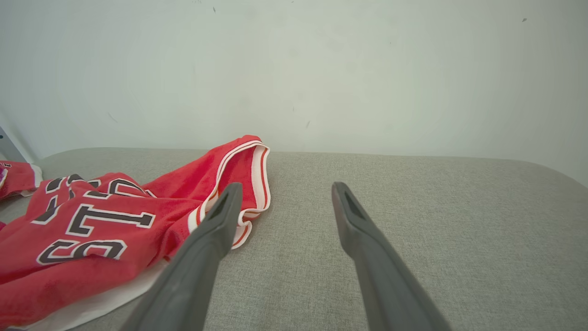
| the garment seen at <92, 220> distance to camera | 18cm |
| the spot at pixel <302, 114> camera range | 51cm |
| the spot at pixel <257, 251> camera range | 21cm |
| the spot at pixel <522, 199> distance from viewpoint | 25cm |
